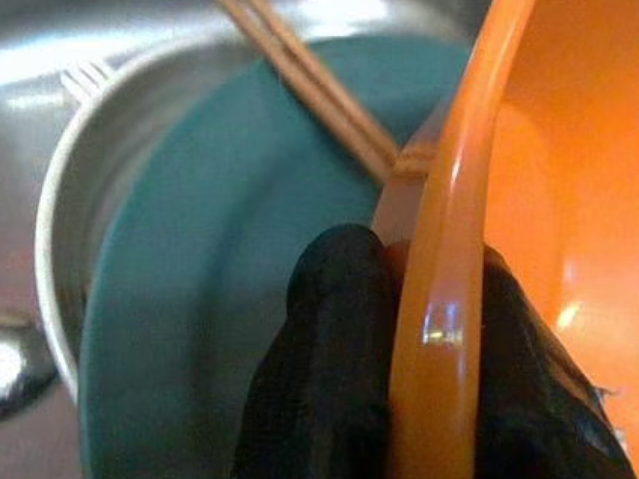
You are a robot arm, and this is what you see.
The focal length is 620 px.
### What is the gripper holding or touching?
The gripper's black fingers are on either side of the rim of a shiny orange dish.

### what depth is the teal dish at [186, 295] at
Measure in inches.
6.2

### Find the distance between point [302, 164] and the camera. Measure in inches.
7.4

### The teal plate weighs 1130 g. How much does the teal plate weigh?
The teal plate weighs 1130 g.

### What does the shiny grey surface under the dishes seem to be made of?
It seems to be made of metal, like stainless steel.

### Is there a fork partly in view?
Yes, the white or silvery tines of a fork can be seen.

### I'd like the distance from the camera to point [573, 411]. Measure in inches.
2.4

